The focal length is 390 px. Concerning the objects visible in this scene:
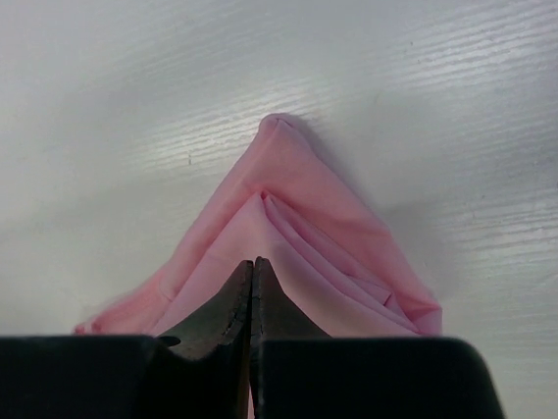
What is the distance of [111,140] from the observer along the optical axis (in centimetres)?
21.2

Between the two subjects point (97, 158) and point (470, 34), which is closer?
point (470, 34)

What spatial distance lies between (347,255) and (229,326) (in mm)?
105

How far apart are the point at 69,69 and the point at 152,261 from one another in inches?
4.55

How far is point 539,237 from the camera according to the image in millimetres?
165

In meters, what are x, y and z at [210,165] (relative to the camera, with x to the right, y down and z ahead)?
(-0.035, -0.023, 0.199)

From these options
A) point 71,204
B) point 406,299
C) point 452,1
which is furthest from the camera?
point 71,204

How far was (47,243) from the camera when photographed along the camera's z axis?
0.24m

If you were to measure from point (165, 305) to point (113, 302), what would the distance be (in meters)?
0.04

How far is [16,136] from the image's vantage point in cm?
23.0

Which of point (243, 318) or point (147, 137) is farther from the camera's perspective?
point (147, 137)

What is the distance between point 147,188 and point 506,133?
6.89 inches

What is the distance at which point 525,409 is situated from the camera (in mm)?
184

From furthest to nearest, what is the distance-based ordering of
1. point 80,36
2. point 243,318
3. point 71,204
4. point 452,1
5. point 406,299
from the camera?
point 71,204 → point 80,36 → point 406,299 → point 452,1 → point 243,318

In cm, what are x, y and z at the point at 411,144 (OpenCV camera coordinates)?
(5.8, -2.8, 17.1)

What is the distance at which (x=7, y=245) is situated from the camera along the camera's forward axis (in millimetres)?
254

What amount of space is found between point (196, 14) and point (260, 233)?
10.8 cm

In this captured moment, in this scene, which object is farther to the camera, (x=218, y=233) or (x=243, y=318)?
(x=218, y=233)

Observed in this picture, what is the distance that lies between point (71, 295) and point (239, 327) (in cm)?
21.1

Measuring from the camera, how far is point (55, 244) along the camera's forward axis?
24.1 cm

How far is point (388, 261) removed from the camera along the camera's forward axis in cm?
17.7

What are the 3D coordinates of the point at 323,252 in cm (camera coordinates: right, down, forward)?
(2.0, 2.0, 17.9)

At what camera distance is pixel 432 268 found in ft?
0.59
